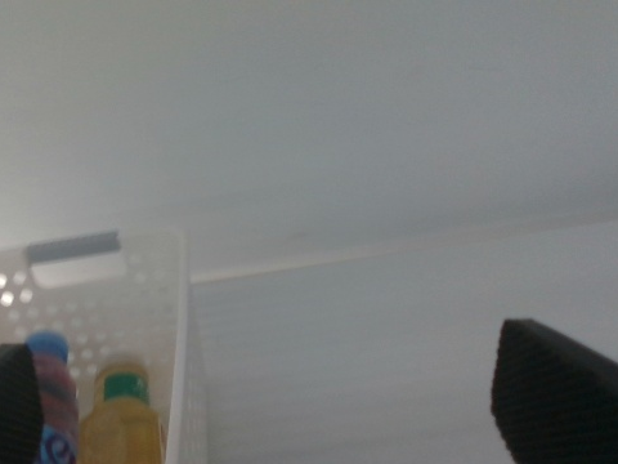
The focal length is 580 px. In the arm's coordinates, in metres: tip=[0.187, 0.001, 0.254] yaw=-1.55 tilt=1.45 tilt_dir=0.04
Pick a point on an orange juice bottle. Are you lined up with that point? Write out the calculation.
Orange juice bottle: at (124, 419)
Where the gripper would land if lowered straight down: below the image
Error right in the image ≈ -0.108 m
Error up in the image ≈ 0.184 m
Image right, in the arm's axes = (cos(yaw), sin(yaw)) = (cos(-1.55), sin(-1.55)) = (0.021, -1.000)
Image up, in the arm's axes = (-sin(yaw), cos(yaw)) = (1.000, 0.021)
Move = error right * image right + error up * image up = -0.108 * (0.021, -1.000) + 0.184 * (1.000, 0.021) = (0.182, 0.112) m
Goal = tip + move = (0.187, 0.001) + (0.182, 0.112) = (0.369, 0.113) m
Length of the move = sqrt(0.182^2 + 0.112^2) = 0.214 m
Lined up (within 0.02 m)? 0.214 >= 0.02, so no
